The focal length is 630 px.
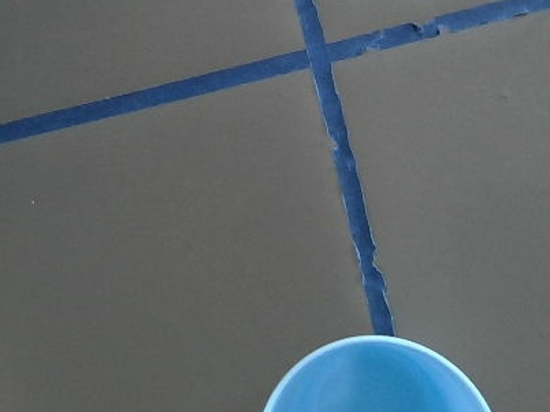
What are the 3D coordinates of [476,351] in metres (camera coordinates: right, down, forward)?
(0.089, 0.064, 0.279)

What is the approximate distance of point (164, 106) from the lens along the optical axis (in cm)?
30.8

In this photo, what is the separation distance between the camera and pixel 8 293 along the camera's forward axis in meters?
0.304

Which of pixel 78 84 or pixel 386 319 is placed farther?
pixel 78 84

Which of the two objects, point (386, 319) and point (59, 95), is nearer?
point (386, 319)

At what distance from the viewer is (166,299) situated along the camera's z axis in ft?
0.972

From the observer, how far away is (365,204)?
0.958 feet

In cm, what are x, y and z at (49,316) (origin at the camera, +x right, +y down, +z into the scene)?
(-10.6, 5.2, 30.1)

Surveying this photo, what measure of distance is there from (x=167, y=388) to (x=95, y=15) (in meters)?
0.185

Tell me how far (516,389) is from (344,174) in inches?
4.73

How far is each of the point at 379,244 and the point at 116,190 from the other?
127 millimetres

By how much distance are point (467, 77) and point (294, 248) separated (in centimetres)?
11.4

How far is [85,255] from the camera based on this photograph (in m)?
0.303

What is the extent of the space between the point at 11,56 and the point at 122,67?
2.30 inches

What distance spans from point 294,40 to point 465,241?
0.409 ft

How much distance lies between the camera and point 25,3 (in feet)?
1.057

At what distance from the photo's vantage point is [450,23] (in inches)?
11.74

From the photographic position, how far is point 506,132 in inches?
11.39

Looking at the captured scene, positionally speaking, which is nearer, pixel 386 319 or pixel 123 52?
pixel 386 319

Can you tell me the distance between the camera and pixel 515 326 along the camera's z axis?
27.9cm

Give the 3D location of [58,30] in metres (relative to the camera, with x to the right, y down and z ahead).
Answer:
(-0.110, -0.089, 0.318)
